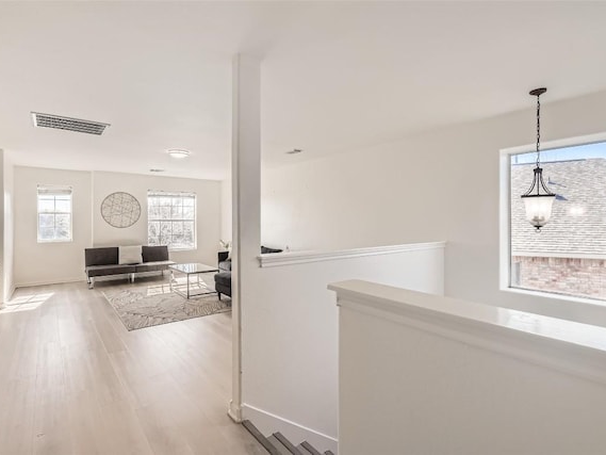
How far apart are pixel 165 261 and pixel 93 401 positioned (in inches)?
199

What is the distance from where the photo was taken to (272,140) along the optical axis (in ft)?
14.3

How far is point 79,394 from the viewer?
2.30m

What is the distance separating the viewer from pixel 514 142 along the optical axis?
332 centimetres

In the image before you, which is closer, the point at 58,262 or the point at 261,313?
the point at 261,313

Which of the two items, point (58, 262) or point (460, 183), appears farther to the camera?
point (58, 262)

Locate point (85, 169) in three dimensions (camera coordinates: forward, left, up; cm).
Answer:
(643, 463, 123)

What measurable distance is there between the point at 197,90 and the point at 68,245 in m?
5.79

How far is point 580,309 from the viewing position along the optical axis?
2946mm

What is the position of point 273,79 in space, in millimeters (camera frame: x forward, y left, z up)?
(2481, 243, 1189)

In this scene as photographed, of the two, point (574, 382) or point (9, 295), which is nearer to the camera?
point (574, 382)

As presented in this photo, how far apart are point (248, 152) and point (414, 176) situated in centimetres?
281

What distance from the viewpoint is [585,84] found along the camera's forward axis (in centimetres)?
266

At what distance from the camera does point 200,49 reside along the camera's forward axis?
2.01 metres

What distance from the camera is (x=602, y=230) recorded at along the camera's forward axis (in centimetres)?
291

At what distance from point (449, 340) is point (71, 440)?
2258mm

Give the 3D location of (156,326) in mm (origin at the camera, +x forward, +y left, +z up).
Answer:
(3834, 1854, -1245)

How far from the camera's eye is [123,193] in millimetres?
6909

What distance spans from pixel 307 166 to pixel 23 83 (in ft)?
13.8

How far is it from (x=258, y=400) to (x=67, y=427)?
1220 mm

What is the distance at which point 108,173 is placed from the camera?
6705 millimetres

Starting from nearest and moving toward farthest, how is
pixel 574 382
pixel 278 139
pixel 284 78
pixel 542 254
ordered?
1. pixel 574 382
2. pixel 284 78
3. pixel 542 254
4. pixel 278 139

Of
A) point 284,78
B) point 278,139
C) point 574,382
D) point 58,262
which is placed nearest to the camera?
point 574,382
